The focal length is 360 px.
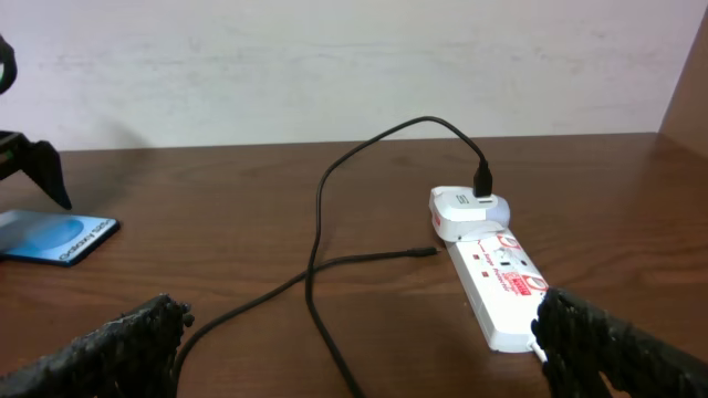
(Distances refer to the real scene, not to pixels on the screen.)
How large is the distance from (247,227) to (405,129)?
323 mm

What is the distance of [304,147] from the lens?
59.3cm

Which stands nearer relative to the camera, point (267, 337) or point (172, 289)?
point (267, 337)

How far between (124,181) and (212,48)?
233 millimetres

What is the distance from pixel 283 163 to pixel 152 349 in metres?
0.48

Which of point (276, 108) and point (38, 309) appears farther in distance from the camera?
point (276, 108)

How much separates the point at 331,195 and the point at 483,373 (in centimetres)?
27.4

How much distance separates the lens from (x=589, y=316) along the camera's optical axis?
75mm

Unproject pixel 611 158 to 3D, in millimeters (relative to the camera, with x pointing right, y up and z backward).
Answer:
(387, 57, -528)

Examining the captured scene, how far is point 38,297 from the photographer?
12.79 inches

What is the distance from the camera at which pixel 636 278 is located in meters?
0.32

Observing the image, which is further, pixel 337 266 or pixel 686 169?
pixel 686 169

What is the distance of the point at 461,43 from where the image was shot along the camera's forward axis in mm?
536

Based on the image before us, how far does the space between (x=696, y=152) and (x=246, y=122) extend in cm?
69.8

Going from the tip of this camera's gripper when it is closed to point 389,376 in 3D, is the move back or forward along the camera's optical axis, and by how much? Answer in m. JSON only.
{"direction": "forward", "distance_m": 0.155}

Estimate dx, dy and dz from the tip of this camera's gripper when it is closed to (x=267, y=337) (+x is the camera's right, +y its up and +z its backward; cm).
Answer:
(-6.5, -7.6, -18.7)

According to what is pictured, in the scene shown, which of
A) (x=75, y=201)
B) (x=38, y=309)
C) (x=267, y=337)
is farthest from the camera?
(x=75, y=201)

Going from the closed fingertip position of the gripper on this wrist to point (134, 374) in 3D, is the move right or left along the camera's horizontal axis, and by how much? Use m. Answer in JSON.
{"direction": "left", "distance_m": 0.045}

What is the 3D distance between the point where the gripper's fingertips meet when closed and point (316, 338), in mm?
201

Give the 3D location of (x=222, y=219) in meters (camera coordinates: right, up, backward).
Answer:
(-0.150, -0.026, -0.422)

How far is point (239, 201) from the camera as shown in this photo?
455 mm

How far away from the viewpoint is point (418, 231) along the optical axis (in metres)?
0.39

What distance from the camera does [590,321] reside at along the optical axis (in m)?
0.07

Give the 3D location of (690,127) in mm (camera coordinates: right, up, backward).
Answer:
(530, 108, -555)

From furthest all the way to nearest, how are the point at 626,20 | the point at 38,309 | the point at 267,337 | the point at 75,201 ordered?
the point at 626,20
the point at 75,201
the point at 38,309
the point at 267,337

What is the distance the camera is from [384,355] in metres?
0.26

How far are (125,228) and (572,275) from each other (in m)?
0.47
